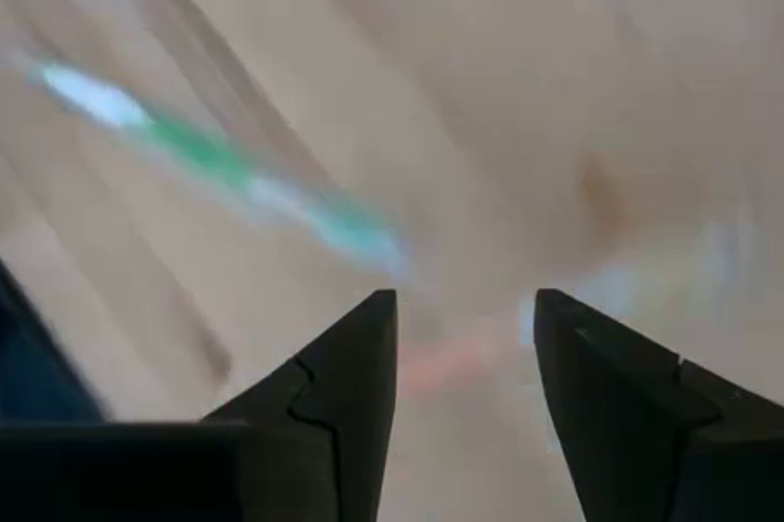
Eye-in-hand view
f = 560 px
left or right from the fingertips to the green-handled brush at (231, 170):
left
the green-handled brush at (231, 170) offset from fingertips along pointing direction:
11.9 centimetres
